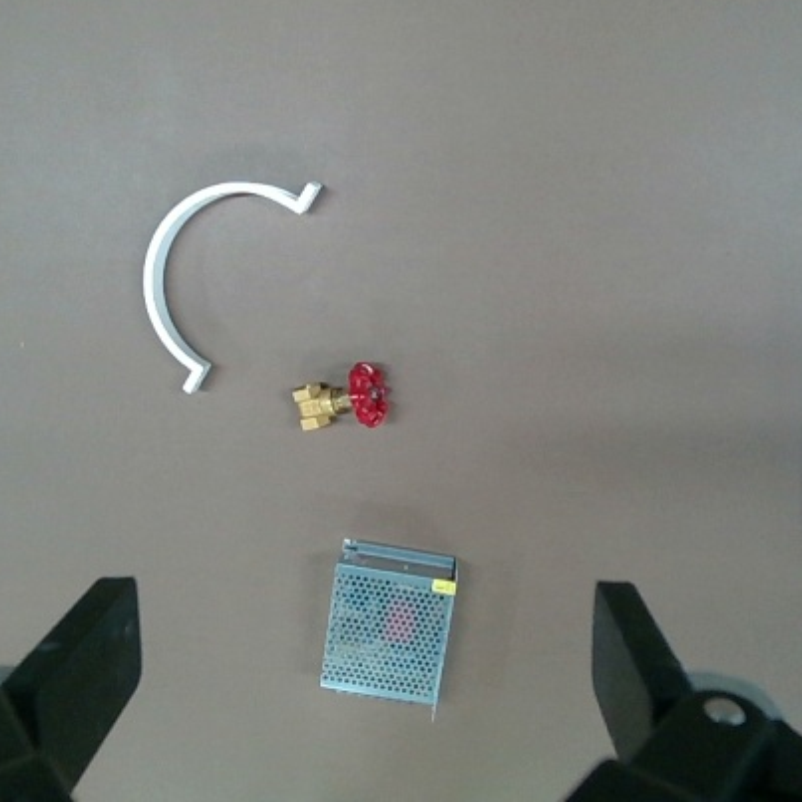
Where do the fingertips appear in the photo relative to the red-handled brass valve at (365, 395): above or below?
below

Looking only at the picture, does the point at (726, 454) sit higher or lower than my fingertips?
higher

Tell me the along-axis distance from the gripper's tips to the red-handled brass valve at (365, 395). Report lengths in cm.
43.4 centimeters

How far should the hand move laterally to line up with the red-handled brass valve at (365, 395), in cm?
2.9 centimeters to the left

